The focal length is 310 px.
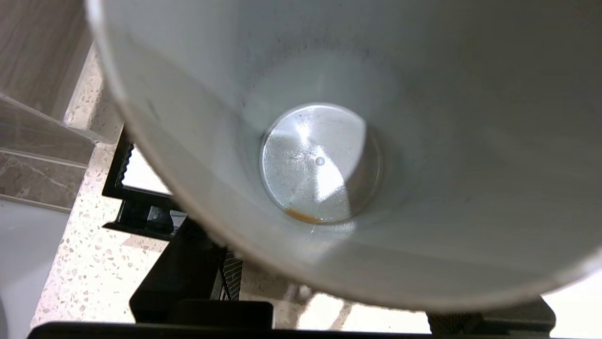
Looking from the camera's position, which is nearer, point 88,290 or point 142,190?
point 142,190

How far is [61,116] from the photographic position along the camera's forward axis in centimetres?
21.6

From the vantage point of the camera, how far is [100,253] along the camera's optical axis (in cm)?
24.3

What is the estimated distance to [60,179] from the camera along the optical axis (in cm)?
51.0

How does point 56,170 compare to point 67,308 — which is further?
point 56,170

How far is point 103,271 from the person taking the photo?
0.792 feet

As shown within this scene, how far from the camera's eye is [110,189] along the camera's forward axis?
18.4 centimetres

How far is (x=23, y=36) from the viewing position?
0.584ft

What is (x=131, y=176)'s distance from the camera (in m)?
0.188

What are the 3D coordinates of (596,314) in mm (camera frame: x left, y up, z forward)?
(-258, -123, 260)

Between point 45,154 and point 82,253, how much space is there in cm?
39.0

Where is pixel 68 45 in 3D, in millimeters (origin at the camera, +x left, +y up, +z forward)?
(162, 89, 211)

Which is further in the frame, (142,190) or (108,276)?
(108,276)

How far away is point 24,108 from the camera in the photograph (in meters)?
0.188

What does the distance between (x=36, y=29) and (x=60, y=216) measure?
0.394m

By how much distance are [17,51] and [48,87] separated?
0.029 m

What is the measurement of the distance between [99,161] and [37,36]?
101mm

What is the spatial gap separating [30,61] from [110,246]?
141 mm

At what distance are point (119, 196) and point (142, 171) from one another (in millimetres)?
20

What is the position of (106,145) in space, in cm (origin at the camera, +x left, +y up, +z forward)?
(16.6, 2.4, 26.0)

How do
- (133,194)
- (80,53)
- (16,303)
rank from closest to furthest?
(133,194)
(80,53)
(16,303)

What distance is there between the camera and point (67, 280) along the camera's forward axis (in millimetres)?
240

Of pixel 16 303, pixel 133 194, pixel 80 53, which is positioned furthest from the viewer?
pixel 16 303
